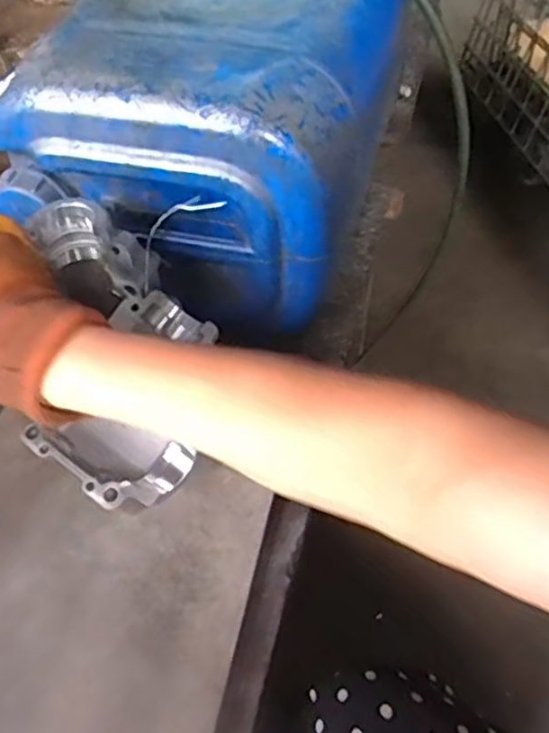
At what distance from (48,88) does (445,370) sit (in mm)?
910

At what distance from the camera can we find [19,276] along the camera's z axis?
0.385 m

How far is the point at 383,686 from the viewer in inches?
17.56

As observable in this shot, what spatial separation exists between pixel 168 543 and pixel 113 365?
0.620 feet

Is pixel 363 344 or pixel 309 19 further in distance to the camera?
pixel 363 344

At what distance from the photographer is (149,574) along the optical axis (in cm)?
49.0

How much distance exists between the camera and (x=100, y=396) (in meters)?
0.366

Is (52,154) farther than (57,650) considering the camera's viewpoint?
Yes

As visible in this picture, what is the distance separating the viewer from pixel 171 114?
473 millimetres

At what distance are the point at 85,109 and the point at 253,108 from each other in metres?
0.119

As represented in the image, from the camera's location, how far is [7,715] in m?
0.430

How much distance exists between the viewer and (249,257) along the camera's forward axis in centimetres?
54.5

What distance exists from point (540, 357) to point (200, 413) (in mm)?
975

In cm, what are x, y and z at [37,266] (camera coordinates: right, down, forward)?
(-13.8, -5.8, 40.2)

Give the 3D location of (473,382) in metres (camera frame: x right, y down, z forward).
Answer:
(0.337, 0.026, 1.214)

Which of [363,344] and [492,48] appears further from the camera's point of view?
[492,48]

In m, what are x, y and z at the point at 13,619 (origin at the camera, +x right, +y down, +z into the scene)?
(-0.175, 0.170, 0.468)

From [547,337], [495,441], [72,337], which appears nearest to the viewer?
[495,441]

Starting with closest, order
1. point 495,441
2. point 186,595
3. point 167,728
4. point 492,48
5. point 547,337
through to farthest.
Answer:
point 495,441 < point 167,728 < point 186,595 < point 547,337 < point 492,48

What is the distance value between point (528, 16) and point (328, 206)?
1.024m

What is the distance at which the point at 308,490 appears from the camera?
36.4 cm

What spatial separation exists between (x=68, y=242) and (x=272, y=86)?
0.195 meters

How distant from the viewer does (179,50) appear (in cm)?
51.1
